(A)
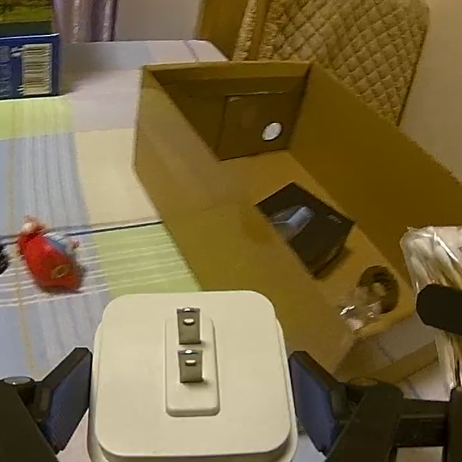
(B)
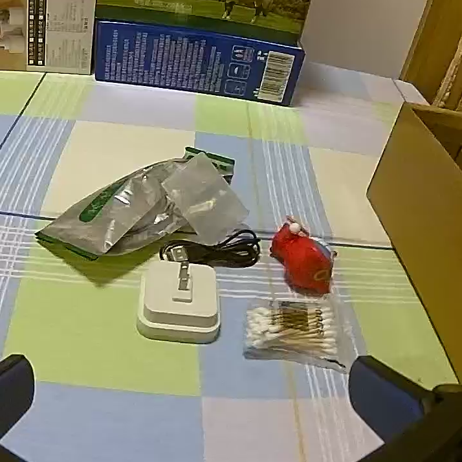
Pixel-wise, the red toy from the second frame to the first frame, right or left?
Left
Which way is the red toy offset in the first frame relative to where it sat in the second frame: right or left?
Left
